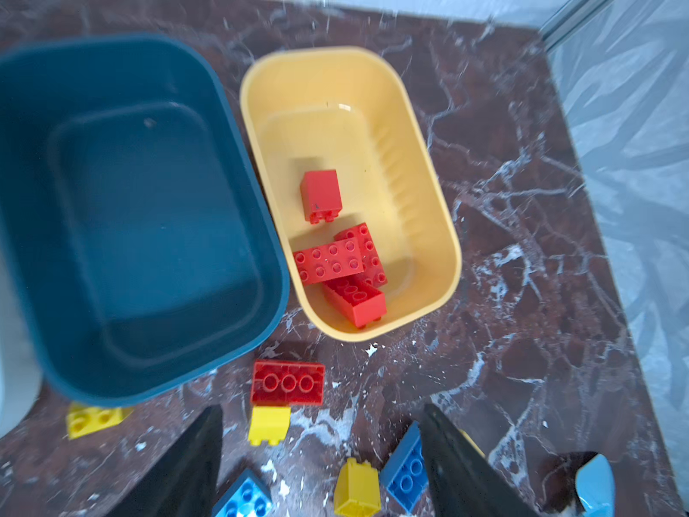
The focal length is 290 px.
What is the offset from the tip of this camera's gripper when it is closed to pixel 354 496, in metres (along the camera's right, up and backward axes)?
(0.016, -0.140, -0.156)

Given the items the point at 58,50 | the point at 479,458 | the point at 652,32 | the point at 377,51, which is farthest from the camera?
the point at 652,32

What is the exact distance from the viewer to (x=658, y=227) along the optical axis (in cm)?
46.5

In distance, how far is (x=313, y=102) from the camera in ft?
1.037

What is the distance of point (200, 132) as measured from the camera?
0.276 metres

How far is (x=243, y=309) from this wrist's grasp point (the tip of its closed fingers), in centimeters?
19.1

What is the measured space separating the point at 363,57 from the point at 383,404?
325 millimetres

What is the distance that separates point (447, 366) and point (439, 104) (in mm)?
314

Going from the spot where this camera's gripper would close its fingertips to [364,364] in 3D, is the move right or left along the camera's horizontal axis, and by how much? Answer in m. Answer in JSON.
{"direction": "right", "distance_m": 0.028}

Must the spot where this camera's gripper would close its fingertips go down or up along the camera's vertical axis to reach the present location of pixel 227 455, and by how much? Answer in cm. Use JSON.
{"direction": "down", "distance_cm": 11.0}

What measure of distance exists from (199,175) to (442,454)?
11.08 inches

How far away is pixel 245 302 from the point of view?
0.267 m

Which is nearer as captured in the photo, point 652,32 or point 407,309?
point 407,309

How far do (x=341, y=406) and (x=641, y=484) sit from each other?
1.409ft

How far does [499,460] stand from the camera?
1.121 ft

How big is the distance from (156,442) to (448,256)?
0.987 ft

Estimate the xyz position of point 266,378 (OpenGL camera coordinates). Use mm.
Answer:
(-69, -98, -250)

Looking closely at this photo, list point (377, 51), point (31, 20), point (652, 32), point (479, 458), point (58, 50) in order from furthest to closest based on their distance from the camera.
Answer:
point (652, 32), point (377, 51), point (31, 20), point (58, 50), point (479, 458)

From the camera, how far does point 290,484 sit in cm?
26.0

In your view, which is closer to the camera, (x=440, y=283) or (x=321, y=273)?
(x=321, y=273)

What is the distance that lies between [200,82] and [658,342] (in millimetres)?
693

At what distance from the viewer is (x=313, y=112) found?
322 millimetres

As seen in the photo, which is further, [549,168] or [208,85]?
[549,168]

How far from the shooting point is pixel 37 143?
0.216 meters

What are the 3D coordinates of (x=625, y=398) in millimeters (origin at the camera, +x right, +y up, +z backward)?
(379, -178, -428)

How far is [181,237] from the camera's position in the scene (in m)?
0.256

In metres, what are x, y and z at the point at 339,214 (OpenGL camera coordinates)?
(-0.007, 0.045, -0.318)
